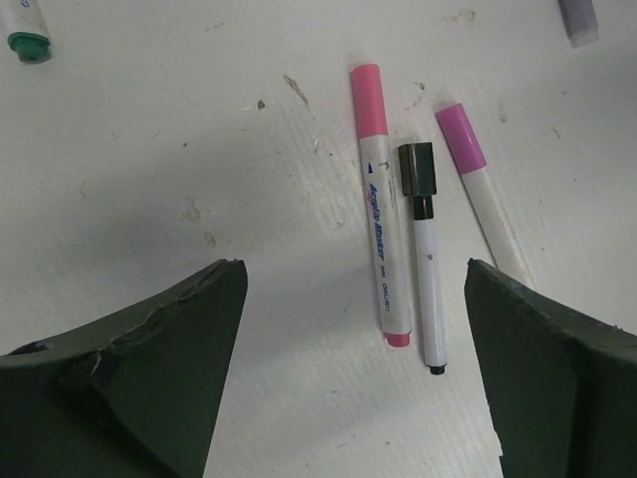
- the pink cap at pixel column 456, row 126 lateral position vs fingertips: Right: 1.8 in.
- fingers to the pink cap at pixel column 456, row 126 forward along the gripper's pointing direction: 2.9 in.
